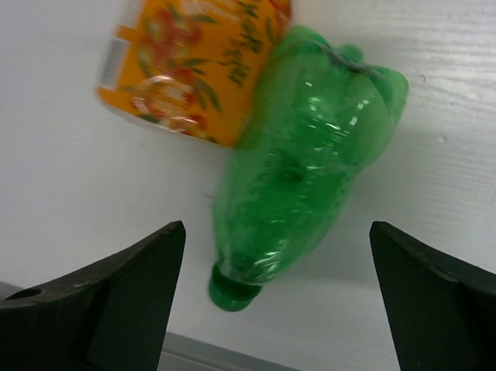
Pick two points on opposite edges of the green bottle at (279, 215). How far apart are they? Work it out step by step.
Physical span ≈ 13.7 cm
Opposite edges: (238, 310), (353, 45)
Span in the image = sqrt((353 - 238)^2 + (310 - 45)^2) = 289 px
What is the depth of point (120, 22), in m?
0.193
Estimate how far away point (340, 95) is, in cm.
11.7
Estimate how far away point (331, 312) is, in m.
0.207
